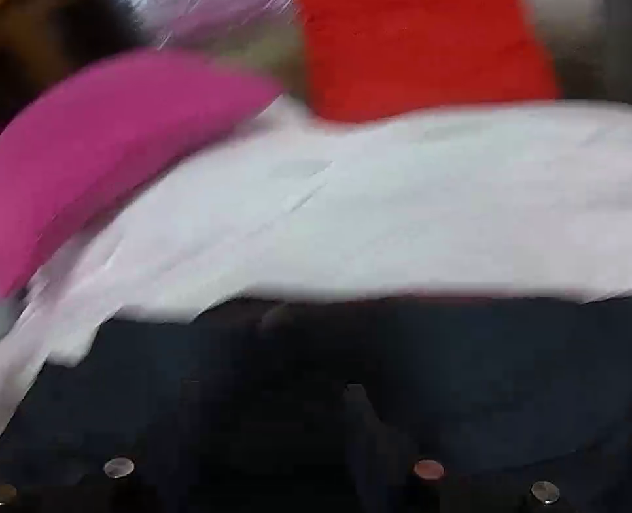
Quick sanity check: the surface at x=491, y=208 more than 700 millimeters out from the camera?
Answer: no
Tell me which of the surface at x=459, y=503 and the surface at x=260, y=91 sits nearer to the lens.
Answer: the surface at x=459, y=503
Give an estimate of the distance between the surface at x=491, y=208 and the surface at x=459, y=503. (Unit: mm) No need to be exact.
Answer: 343 millimeters
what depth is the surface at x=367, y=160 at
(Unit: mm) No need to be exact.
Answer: 478 millimeters
